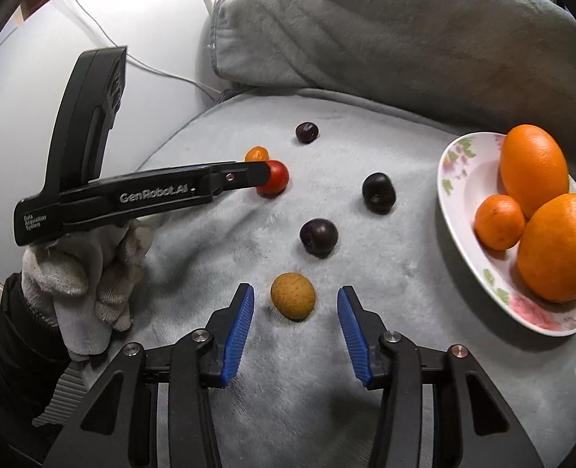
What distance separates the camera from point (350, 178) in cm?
18.9

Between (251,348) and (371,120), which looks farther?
(371,120)

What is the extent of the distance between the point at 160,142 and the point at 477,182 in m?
0.45

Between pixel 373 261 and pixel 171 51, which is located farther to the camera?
pixel 171 51

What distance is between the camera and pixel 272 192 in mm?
195

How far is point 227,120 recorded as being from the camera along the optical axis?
1.057 ft

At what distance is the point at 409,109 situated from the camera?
0.22m

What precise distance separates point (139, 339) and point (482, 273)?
234 mm

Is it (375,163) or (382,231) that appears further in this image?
(375,163)

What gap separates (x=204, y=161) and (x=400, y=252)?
23.9cm

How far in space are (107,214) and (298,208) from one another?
136 millimetres

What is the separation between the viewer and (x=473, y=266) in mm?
92

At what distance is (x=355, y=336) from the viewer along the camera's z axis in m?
0.08

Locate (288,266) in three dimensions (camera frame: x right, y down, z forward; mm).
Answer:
(0, 22, 157)

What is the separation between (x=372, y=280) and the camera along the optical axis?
0.14 meters

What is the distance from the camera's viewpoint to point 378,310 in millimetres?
124

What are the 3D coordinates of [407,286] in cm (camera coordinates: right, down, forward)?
(7.1, 3.2, 12.7)
